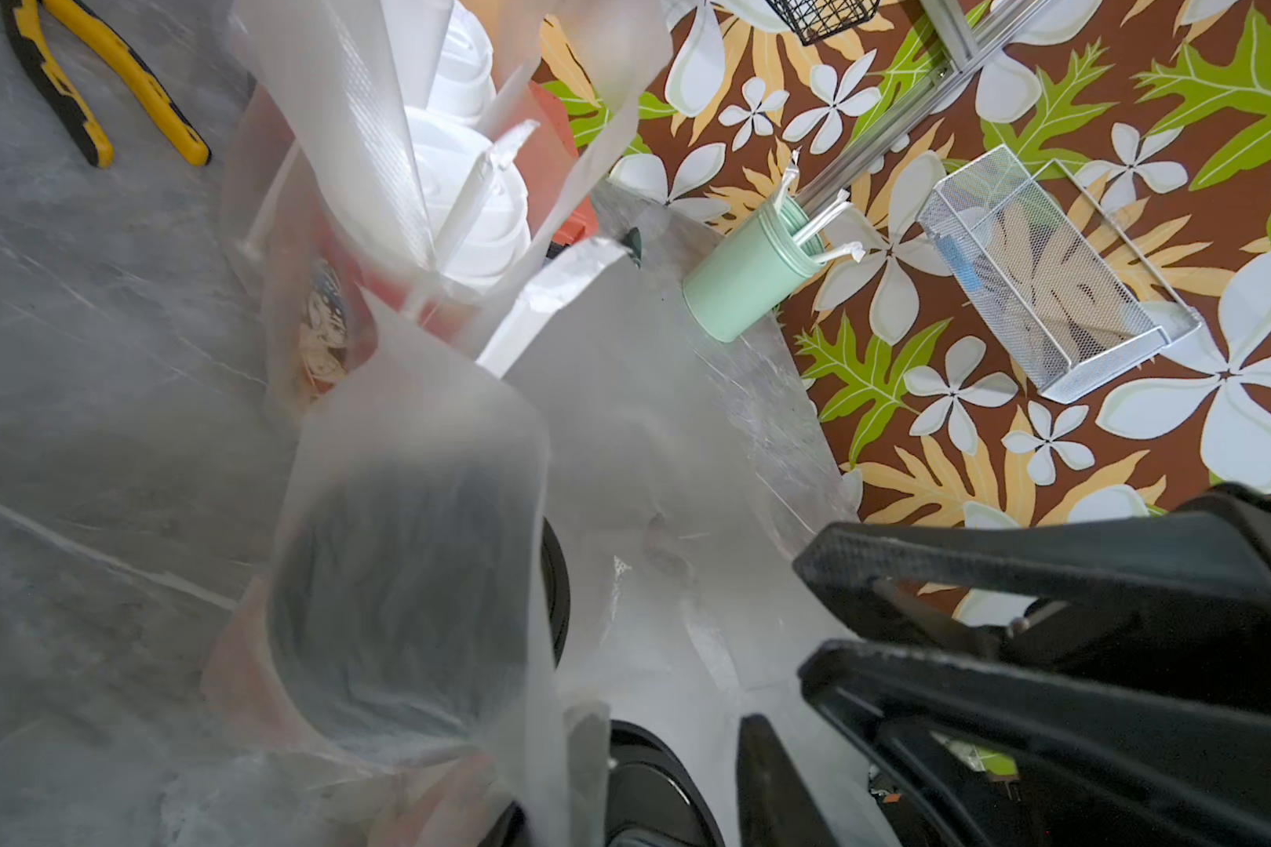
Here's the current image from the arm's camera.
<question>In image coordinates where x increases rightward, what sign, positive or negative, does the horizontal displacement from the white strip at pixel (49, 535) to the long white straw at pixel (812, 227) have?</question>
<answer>positive</answer>
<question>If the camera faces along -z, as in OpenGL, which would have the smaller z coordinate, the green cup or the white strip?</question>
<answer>the green cup</answer>
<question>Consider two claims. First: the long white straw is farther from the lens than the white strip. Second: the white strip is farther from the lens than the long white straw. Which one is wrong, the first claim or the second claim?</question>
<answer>the second claim</answer>
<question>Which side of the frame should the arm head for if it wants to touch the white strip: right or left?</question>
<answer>left</answer>
